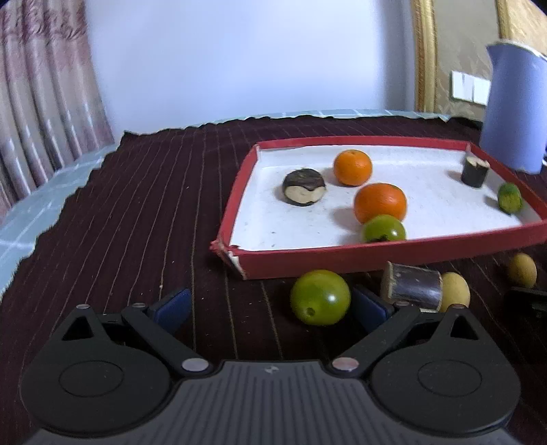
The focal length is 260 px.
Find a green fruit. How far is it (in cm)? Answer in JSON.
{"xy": [320, 297], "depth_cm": 12.9}
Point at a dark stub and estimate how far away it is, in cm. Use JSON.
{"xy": [474, 171], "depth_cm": 22.4}
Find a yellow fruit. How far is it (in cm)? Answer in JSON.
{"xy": [455, 296], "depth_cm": 11.7}
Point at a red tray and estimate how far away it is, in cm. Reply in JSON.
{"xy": [393, 252], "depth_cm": 14.7}
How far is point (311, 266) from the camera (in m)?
0.156
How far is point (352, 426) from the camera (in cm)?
3.8
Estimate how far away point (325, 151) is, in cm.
29.8
